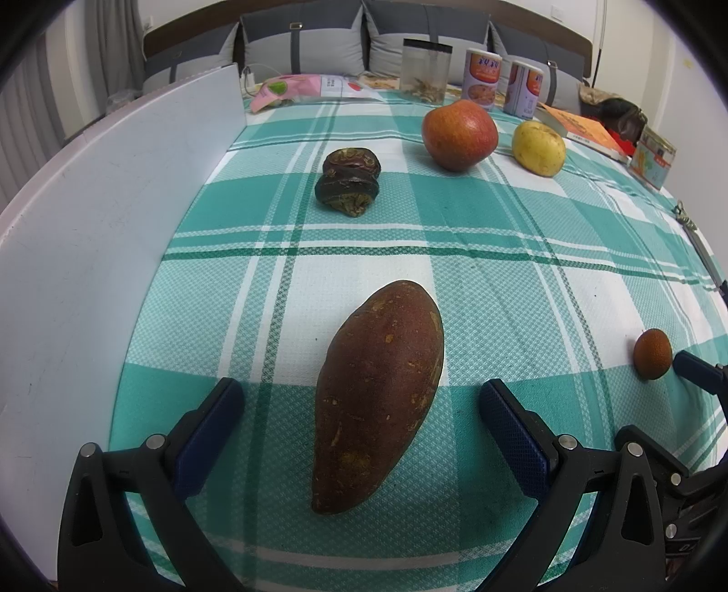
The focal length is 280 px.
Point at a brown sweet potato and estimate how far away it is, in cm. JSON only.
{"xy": [382, 366], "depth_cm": 7.9}
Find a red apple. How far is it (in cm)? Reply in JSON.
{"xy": [458, 132], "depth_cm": 17.8}
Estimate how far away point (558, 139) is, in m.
0.201
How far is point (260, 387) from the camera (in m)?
0.111
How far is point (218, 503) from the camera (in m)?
0.079
